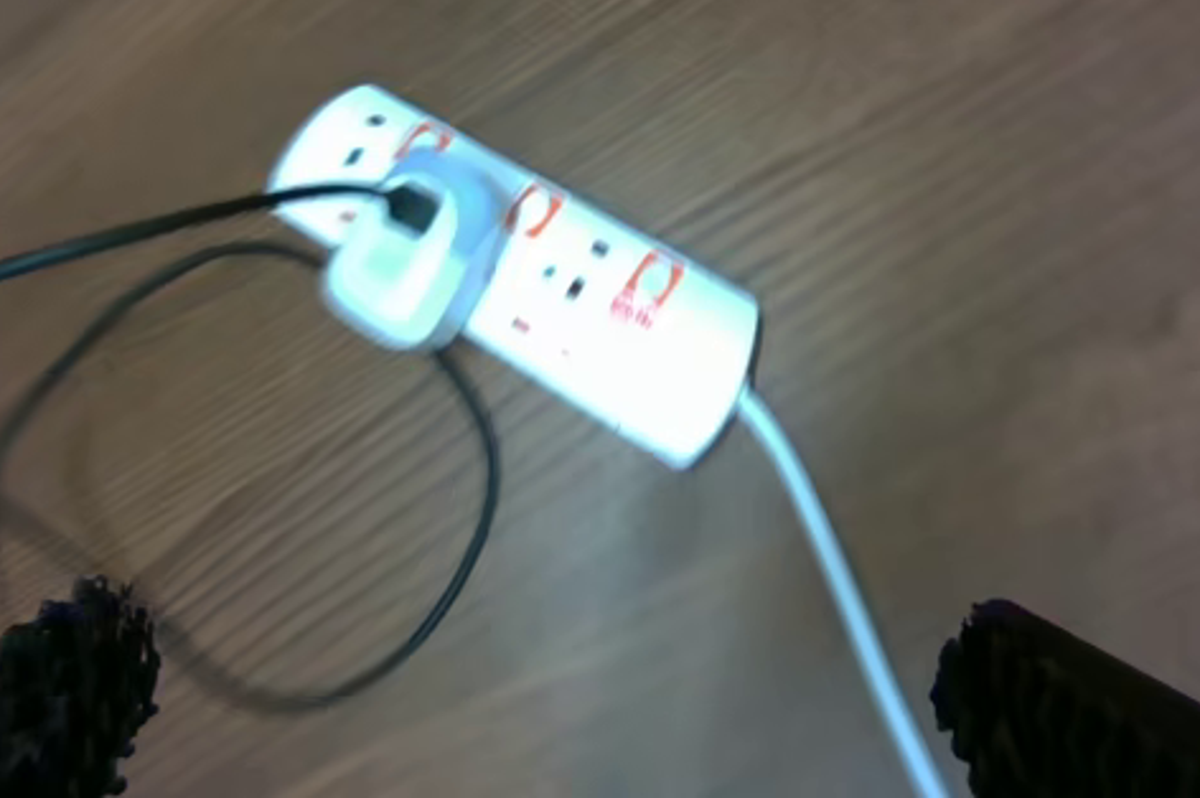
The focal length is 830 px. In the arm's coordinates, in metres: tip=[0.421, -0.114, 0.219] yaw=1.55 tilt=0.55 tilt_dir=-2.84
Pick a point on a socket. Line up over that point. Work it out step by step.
Socket: at (608, 316)
Where the gripper would land: (681, 481)
Offset right in the image ≈ -0.025 m
Offset up in the image ≈ 0.061 m
Image right, in the arm's axes = (cos(yaw), sin(yaw)) = (cos(1.55), sin(1.55)) = (0.021, 1.000)
Image up, in the arm's axes = (-sin(yaw), cos(yaw)) = (-1.000, 0.021)
Move = offset right * image right + offset up * image up = -0.025 * (0.021, 1.000) + 0.061 * (-1.000, 0.021) = (-0.062, -0.024) m
Target = tip + move = (0.421, -0.114) + (-0.062, -0.024) = (0.359, -0.138) m
Length of the move = sqrt((-0.062)^2 + (-0.024)^2) = 0.066 m
Lined up already (within 0.02 m)? 0.066 >= 0.02, so no
